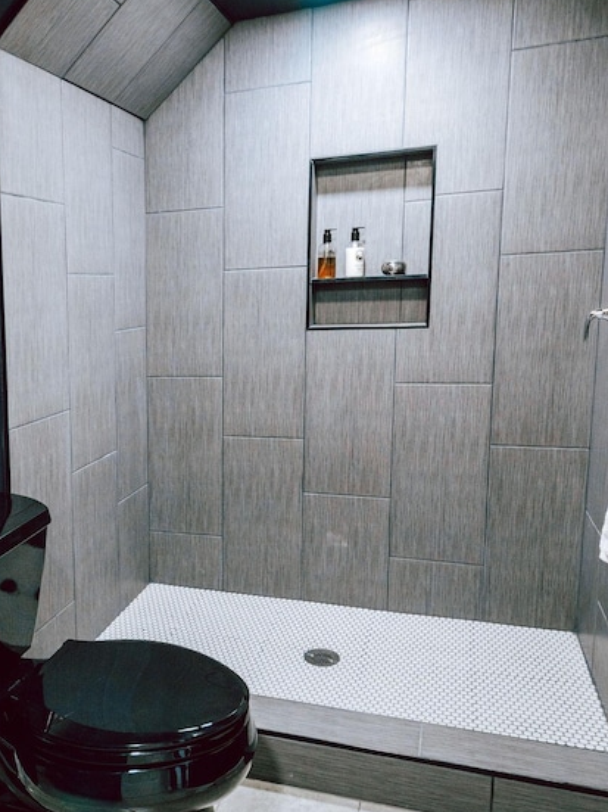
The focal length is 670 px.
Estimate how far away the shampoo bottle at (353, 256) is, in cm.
253.5
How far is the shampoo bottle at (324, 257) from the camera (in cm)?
260.5
